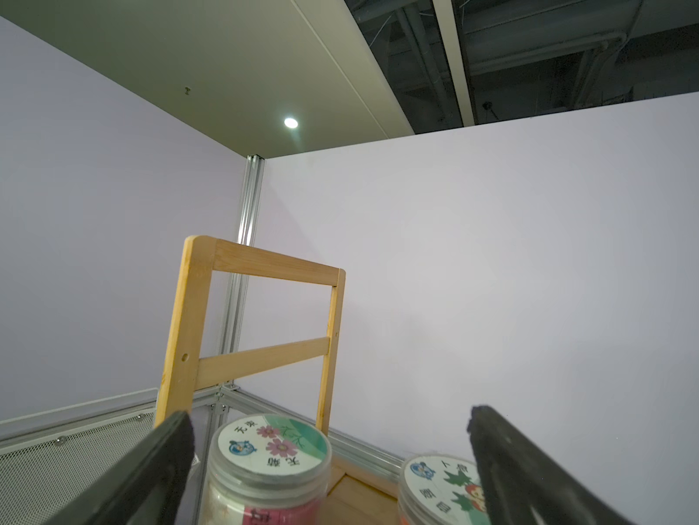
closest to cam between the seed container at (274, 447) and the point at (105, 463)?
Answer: The seed container at (274, 447)
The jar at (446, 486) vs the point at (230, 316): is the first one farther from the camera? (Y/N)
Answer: N
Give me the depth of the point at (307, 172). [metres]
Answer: 0.666 m
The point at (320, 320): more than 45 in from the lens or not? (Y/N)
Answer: N
